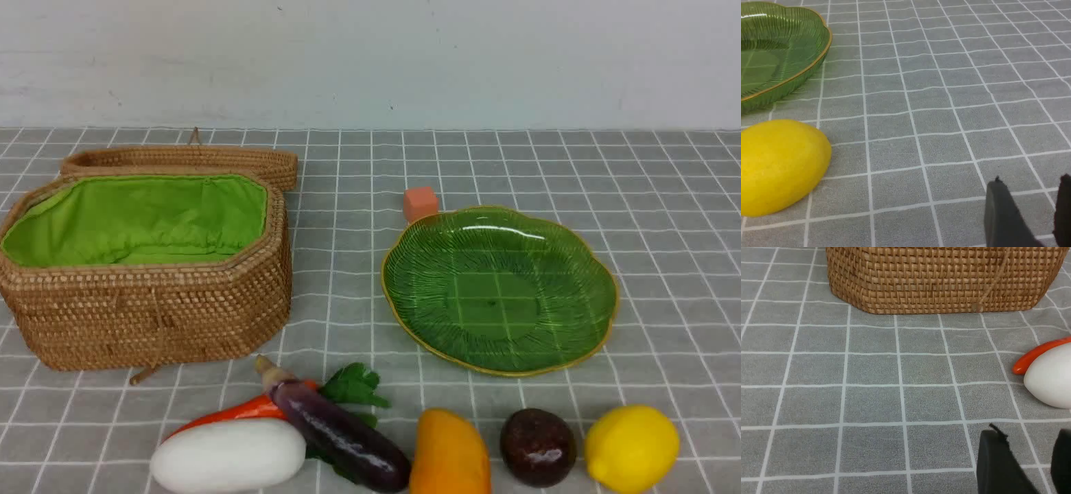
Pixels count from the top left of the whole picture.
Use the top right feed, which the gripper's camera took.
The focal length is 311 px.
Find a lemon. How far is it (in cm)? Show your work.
Position in the image: (768, 166)
Opposite edges: (745, 129), (789, 206)
Size in pixels = √((789 - 745)² + (206 - 129)²) = 89 px
Real size ≈ 6.6 cm
Depth = focal length · real size / size in pixels = 311 · 6.6 / 89 = 23.1 cm
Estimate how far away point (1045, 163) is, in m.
0.281
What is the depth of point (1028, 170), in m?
0.276
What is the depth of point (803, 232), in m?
0.231
